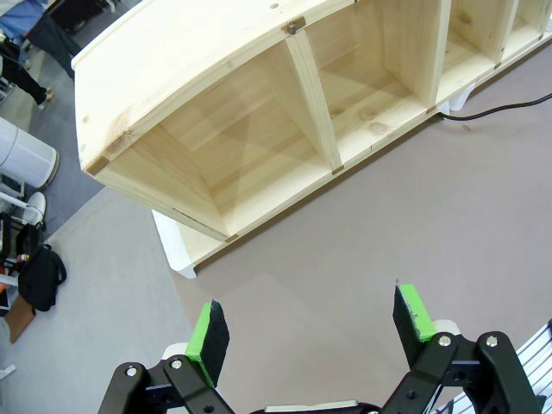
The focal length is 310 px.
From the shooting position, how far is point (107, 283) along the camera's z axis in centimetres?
167.1

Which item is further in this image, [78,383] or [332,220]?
[78,383]

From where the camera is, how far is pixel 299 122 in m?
0.447

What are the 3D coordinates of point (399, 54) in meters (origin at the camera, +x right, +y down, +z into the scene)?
(0.185, -0.235, 0.402)

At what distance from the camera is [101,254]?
1.737m

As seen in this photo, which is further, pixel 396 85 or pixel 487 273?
pixel 396 85

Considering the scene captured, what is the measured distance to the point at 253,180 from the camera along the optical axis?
1.599 feet

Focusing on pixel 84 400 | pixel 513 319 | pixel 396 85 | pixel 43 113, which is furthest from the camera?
pixel 43 113

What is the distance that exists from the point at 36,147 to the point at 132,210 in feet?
3.417

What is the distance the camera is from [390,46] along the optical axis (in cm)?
40.9

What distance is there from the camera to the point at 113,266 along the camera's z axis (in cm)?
168.0

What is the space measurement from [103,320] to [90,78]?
178.7cm

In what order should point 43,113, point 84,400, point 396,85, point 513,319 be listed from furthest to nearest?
point 43,113
point 84,400
point 396,85
point 513,319

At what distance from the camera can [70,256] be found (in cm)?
182.9

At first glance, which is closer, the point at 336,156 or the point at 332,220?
the point at 336,156

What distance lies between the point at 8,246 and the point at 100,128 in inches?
95.15

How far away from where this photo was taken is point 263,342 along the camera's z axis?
1.552ft

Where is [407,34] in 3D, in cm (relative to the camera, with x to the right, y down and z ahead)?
(17.6, -23.8, 34.6)

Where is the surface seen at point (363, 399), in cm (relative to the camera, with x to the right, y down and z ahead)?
(13.3, 28.5, 40.2)

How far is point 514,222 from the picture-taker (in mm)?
401

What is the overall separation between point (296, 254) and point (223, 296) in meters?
0.144

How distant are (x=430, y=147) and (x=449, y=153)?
0.115 feet

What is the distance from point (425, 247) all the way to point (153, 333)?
59.27 inches
